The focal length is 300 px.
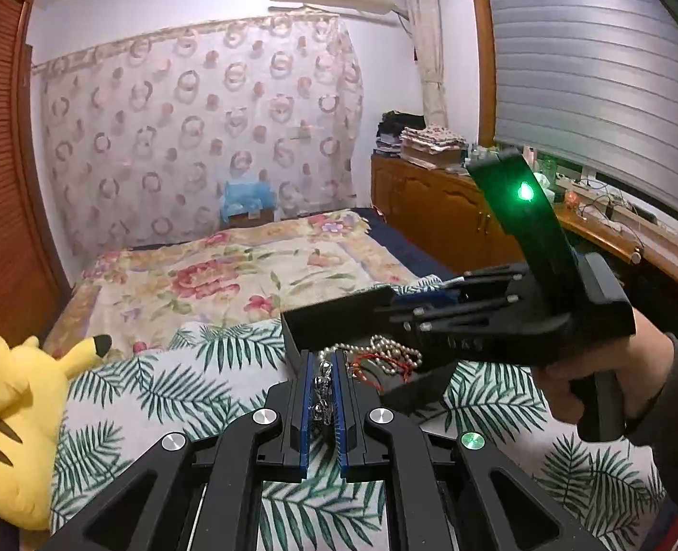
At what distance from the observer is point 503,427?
0.226 metres

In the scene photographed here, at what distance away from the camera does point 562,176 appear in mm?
1230

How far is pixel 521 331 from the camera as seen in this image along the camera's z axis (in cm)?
11.5

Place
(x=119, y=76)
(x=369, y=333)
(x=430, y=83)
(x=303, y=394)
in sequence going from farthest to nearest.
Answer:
(x=430, y=83) > (x=119, y=76) > (x=369, y=333) > (x=303, y=394)

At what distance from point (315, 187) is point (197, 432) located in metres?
2.039

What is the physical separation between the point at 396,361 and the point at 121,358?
0.723 meters

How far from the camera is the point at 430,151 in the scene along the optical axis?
1588mm

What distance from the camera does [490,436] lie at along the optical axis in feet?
0.721

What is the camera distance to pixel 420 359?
0.956 ft

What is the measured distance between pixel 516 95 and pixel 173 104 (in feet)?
7.092

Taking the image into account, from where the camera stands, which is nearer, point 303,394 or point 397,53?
point 303,394

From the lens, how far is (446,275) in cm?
102.3

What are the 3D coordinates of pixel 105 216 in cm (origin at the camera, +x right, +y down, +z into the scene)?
(-159.4, -42.5, 152.4)

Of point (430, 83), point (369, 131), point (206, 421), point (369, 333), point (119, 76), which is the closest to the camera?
point (206, 421)

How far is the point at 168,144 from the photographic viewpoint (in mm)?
1547

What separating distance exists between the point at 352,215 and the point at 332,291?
2.198 ft

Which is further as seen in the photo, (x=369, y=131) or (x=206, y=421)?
(x=369, y=131)

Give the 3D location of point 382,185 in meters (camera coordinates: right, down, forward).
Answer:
(0.335, -0.691, 2.168)

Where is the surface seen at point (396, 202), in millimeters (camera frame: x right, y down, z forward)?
(416, -530, 2063)

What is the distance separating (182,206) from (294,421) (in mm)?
2059

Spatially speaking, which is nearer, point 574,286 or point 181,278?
point 574,286

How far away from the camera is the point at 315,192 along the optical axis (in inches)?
83.23

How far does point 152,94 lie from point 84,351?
171.7cm
